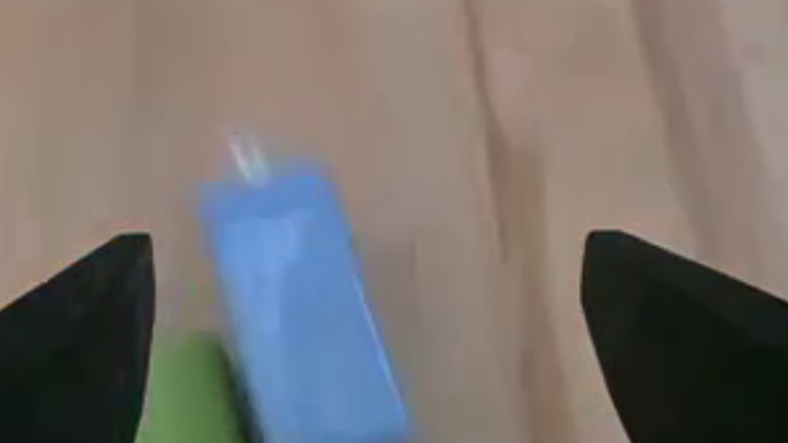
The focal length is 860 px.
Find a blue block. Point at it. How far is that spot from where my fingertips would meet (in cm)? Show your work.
Where the fingertips would meet: pixel (365, 261), depth ≈ 11.0 cm
Blue block: pixel (328, 407), depth ≈ 14.9 cm
Ahead = object depth − fingertip depth = 14.9 − 11.0 = 3.9 cm
Right of the fingertips ≈ -0.3 cm
Down from the fingertips ≈ 3.3 cm
Distance = √(ahead² + right² + down²) = √(3.9² + (-0.3)² + 3.3²) = 5.1 cm
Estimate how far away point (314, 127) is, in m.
0.226
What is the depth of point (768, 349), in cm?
7.1
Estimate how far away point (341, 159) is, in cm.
22.2
